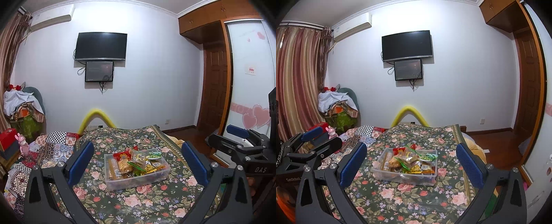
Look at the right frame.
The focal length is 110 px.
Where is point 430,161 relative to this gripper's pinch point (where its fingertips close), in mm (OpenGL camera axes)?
(75, -145, -248)

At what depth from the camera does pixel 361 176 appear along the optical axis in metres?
0.41

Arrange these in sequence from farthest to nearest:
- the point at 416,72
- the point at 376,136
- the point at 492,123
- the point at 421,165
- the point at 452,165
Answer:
1. the point at 492,123
2. the point at 416,72
3. the point at 376,136
4. the point at 452,165
5. the point at 421,165

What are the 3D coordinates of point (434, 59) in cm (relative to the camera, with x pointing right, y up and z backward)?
(33.3, 78.5, -136.4)

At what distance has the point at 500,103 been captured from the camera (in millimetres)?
1391

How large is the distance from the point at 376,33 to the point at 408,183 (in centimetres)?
195.8

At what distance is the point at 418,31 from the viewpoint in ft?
3.90

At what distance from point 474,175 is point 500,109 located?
2055 millimetres

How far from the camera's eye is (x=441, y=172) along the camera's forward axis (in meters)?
0.40

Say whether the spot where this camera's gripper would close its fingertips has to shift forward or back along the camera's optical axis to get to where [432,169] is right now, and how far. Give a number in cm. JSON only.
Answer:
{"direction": "forward", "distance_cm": 24.5}

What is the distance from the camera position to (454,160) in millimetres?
453

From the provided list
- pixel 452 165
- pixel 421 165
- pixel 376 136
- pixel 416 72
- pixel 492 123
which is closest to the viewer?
pixel 421 165

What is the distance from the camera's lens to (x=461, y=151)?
102 mm

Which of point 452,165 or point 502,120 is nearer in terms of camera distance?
point 452,165

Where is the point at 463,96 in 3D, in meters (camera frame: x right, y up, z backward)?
(0.794, 0.279, -1.470)

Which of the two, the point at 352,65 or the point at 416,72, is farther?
the point at 352,65

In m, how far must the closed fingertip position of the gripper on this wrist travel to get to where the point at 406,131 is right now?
0.70

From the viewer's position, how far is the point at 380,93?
5.373ft

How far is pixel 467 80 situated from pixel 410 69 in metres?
0.86

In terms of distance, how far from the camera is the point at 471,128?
5.308 ft

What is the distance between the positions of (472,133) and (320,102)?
2665mm

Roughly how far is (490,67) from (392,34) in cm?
160.5

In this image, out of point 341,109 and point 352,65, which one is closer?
point 341,109

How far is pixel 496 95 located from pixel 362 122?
245.7 centimetres

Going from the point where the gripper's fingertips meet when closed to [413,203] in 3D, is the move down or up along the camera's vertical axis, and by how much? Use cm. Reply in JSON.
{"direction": "down", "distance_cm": 26.6}

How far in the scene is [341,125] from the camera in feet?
4.62

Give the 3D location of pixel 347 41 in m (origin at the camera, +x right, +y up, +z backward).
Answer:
(-1.200, 1.380, -1.406)
